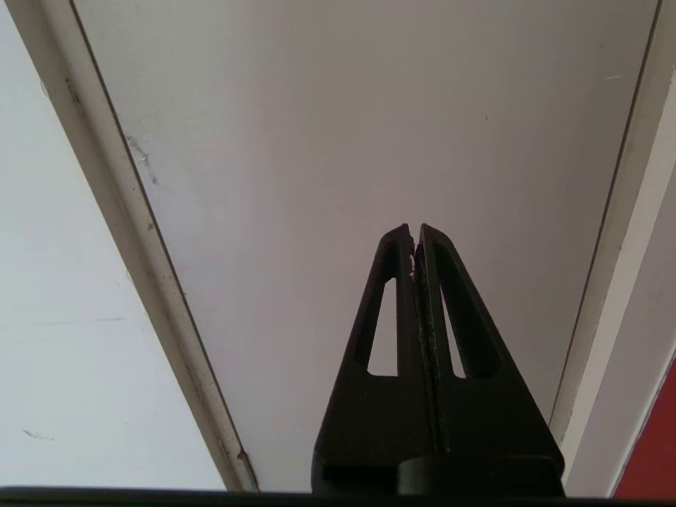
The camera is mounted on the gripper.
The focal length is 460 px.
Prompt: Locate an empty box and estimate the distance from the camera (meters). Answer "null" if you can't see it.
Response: null

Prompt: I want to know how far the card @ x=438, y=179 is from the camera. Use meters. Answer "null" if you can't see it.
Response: null

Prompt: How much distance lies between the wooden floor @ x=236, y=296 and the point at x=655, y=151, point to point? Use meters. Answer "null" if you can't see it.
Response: null

